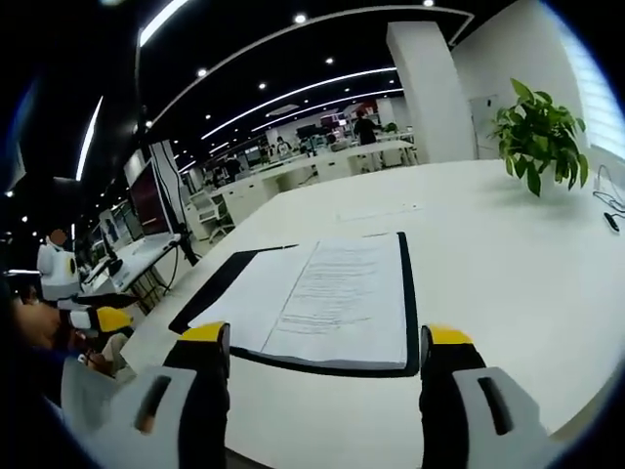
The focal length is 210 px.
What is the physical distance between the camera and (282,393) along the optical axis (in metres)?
0.190

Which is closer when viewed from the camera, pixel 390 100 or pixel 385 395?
pixel 385 395

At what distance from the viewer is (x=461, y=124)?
6.358 ft

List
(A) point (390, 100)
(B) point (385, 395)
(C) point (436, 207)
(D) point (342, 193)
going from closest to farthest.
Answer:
1. (B) point (385, 395)
2. (C) point (436, 207)
3. (D) point (342, 193)
4. (A) point (390, 100)

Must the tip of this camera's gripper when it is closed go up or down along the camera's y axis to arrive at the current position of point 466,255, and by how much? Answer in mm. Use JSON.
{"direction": "up", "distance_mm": 34}

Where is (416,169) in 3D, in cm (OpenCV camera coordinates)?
(47.8, -35.0, 90.8)

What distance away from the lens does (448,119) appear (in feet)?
6.411

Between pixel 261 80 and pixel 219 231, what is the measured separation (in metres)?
3.371

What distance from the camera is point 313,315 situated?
0.936 ft

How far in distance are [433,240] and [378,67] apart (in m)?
5.326

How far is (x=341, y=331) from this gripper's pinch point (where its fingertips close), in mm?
133

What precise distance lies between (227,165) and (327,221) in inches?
186.68

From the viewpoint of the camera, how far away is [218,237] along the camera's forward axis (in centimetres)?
314.4

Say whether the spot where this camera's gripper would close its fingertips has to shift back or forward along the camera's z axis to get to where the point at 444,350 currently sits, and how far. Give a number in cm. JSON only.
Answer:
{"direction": "back", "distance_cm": 2.0}

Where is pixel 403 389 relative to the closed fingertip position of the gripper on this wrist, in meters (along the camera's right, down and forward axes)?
(0.082, 0.092, 0.033)

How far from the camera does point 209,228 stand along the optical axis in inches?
125.33

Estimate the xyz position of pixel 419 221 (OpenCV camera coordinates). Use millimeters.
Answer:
(236, -44, 453)

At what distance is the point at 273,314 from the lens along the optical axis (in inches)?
12.17

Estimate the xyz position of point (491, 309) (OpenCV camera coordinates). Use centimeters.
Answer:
(22.7, 9.2, 19.2)

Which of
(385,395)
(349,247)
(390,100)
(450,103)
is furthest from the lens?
(390,100)

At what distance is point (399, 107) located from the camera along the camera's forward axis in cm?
508.0

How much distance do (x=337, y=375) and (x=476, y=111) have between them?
3.717 m

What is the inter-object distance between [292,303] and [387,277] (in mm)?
157

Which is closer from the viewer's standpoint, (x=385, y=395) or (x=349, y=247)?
(x=385, y=395)

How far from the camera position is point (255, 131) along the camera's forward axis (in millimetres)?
5261

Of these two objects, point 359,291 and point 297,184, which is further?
point 297,184

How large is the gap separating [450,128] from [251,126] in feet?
17.039
